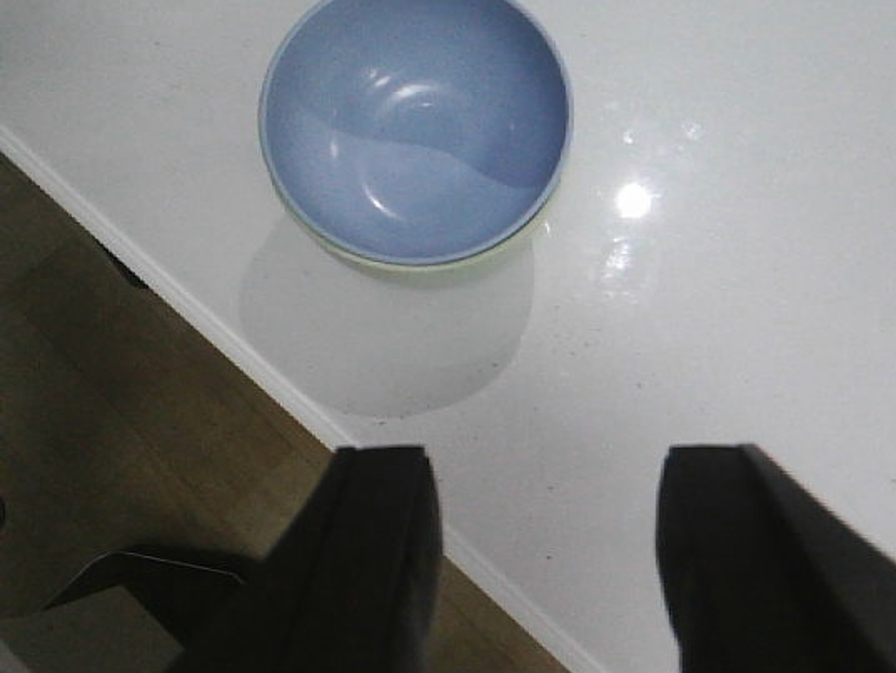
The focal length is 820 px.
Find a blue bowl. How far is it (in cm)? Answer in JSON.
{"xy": [417, 104], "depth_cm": 41.2}
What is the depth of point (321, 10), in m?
0.366
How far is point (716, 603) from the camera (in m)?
0.084
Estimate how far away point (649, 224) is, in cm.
42.4
